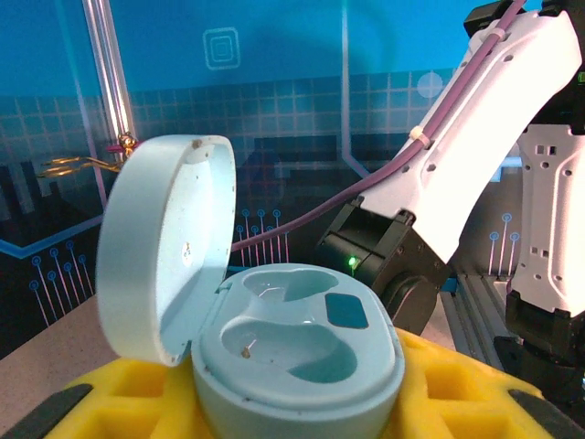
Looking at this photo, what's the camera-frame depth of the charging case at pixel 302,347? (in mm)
69 mm.
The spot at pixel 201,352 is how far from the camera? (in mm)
62 mm.
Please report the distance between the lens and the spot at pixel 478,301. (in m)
0.635 m.
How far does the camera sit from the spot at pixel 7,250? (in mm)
582 mm.
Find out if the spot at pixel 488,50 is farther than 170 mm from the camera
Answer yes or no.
Yes.
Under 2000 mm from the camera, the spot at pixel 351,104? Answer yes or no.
Yes.
